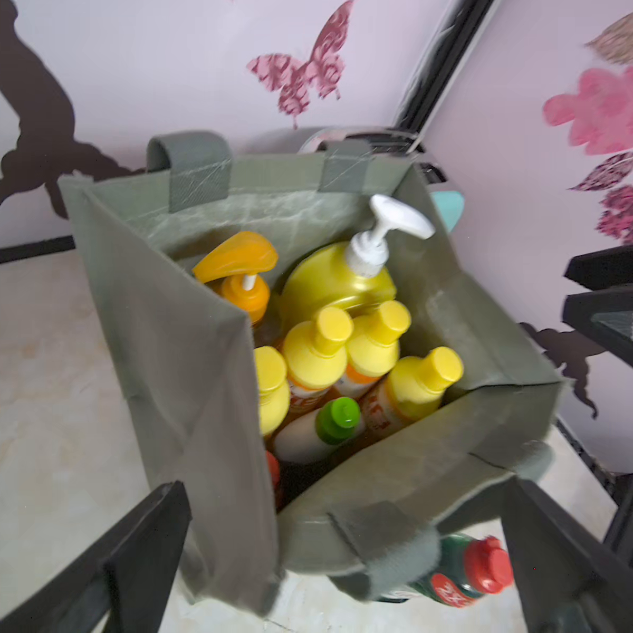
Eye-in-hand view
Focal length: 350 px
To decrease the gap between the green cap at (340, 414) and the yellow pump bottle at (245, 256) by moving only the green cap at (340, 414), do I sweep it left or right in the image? left
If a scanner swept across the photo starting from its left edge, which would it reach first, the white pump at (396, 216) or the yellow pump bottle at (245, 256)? the yellow pump bottle
